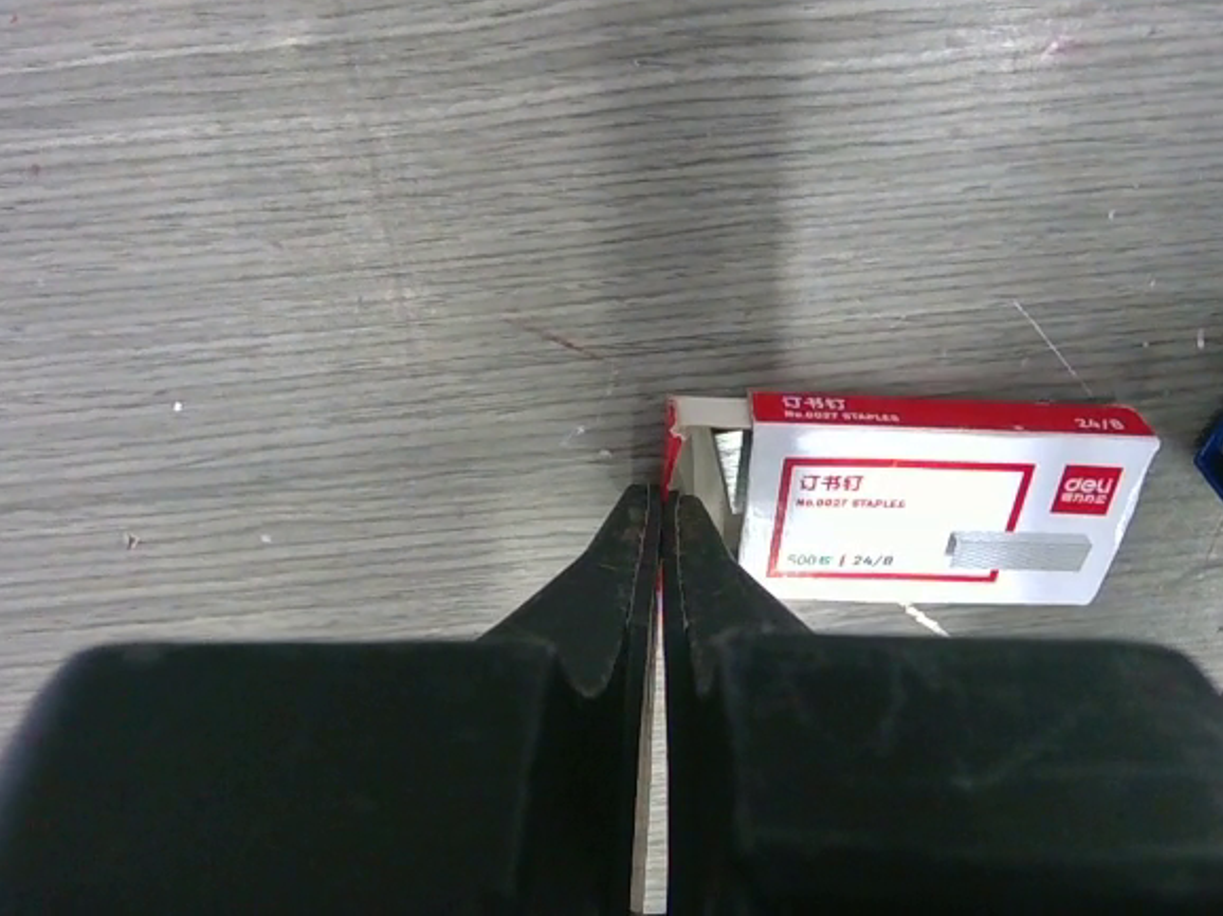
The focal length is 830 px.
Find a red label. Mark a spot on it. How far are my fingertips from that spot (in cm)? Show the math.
Where the fingertips would meet: at (656, 506), depth ≈ 14.9 cm
Red label: at (1088, 487), depth ≈ 14.0 cm
Ahead = object depth − fingertip depth = 14.0 − 14.9 = -0.9 cm
Right of the fingertips ≈ 7.4 cm
Down from the fingertips ≈ -0.4 cm
Distance = √(ahead² + right² + down²) = √((-0.9)² + 7.4² + (-0.4)²) = 7.5 cm
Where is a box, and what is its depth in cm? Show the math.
Pixel: (845, 498)
Edge pixels: (687, 491), (1133, 509)
Span in the image = √((1133 − 687)² + (509 − 491)²) = 446 px
Actual span ≈ 7.7 cm
Depth = focal length × actual span ÷ span in the image = 830 × 7.7 ÷ 446 = 14.3 cm
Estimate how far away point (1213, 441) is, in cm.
14.7
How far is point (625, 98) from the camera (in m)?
0.116
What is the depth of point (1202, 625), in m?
0.179
